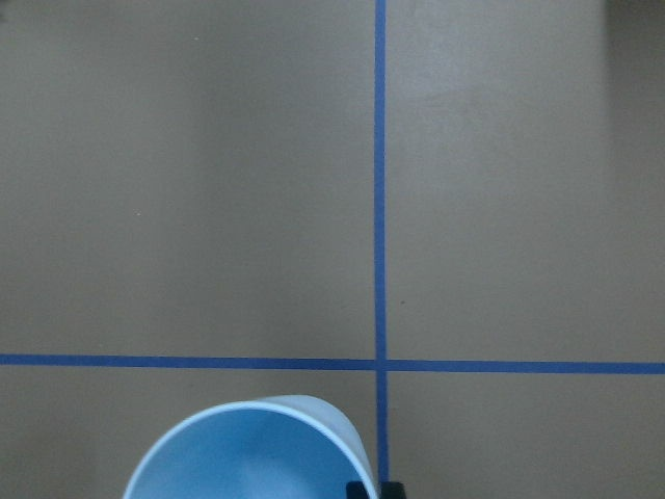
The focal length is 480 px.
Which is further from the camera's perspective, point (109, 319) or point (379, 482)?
point (109, 319)

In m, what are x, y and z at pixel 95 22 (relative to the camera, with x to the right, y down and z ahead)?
(-0.244, -0.234, 0.496)

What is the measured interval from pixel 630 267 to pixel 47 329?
1.816ft

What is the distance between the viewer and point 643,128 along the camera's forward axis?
1.483 feet

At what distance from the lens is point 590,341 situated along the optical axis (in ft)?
1.43

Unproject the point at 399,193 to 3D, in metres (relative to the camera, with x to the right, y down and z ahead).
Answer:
(0.065, -0.053, 0.460)

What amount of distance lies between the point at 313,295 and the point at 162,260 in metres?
0.15

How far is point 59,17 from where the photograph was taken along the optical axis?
499mm

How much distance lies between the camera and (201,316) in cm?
45.8

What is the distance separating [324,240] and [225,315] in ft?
0.39

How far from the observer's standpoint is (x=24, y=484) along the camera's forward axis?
45.2 centimetres

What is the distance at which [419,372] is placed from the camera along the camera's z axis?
1.451ft

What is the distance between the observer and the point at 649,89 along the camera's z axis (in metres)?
0.46

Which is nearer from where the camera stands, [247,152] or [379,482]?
[379,482]

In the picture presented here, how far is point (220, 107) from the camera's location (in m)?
0.48

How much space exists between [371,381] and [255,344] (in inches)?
4.47

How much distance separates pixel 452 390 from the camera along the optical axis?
0.44m

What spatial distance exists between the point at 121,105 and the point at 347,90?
228 mm

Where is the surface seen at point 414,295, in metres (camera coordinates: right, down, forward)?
(0.077, 0.043, 0.449)

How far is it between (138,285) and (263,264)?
0.403ft

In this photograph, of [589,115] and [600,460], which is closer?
[600,460]
